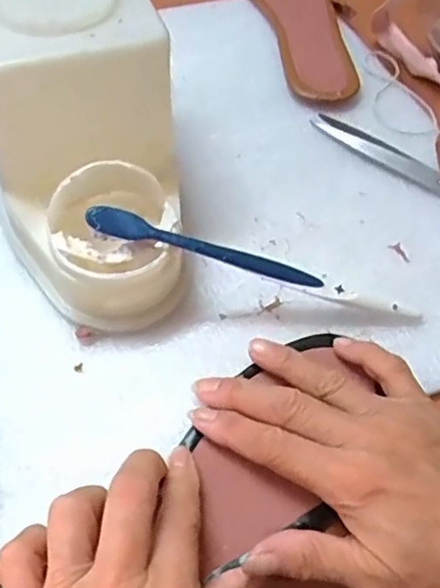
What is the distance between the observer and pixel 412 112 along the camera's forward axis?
0.453 metres

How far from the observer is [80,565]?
0.234m

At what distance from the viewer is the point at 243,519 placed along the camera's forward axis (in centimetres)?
28.9

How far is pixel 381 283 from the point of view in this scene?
37.0 centimetres

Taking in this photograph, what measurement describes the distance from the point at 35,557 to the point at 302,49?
15.51 inches

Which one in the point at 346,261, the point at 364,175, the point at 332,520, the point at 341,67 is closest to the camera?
the point at 332,520

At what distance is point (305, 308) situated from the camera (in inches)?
13.85

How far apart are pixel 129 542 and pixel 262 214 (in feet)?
0.738

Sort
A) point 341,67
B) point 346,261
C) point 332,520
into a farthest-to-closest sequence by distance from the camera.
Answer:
point 341,67 → point 346,261 → point 332,520

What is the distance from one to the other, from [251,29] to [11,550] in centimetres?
41.2

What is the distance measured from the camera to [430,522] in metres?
0.258

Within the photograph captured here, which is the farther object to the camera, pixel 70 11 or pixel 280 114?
pixel 280 114

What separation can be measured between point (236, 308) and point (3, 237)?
144mm

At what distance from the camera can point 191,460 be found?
292 millimetres

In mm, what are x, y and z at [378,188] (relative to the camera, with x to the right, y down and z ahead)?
(102, -68, 410)

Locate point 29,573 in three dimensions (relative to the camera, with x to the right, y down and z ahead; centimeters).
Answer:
(-7.4, 10.9, 23.9)

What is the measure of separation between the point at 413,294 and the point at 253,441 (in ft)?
0.469

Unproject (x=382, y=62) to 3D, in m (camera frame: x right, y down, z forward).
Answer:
(0.122, -0.174, 0.480)

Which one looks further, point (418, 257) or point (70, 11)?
point (418, 257)

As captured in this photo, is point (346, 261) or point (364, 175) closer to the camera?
point (346, 261)

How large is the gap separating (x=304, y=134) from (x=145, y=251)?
175 mm

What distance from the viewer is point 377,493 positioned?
10.37 inches

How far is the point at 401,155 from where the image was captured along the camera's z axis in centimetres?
42.6
